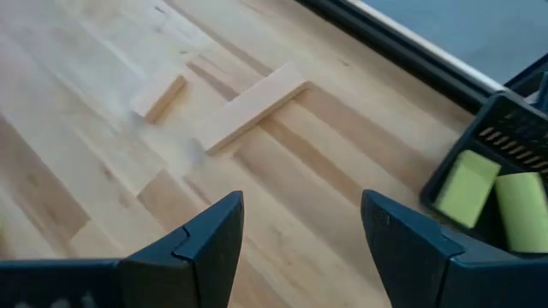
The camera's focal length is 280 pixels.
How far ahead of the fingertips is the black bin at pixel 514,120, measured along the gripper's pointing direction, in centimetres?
Estimated 11.6 centimetres.
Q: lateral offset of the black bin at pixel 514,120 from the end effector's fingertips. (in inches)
Something like 6.9 inches right.
